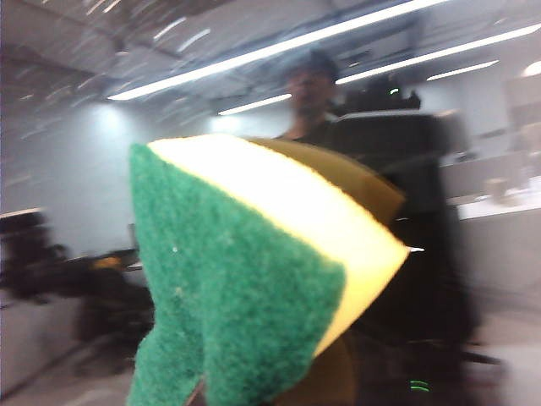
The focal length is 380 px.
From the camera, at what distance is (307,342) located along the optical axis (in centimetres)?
8.3

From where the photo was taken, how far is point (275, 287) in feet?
0.270

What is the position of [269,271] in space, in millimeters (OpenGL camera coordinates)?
(-1, -15, -82)

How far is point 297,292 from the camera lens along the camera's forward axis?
0.081m

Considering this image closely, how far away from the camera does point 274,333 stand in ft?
0.275

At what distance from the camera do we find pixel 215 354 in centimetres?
9.0

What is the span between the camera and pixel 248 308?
3.31 inches

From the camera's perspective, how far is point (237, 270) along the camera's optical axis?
0.276ft

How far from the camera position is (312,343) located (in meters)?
0.083
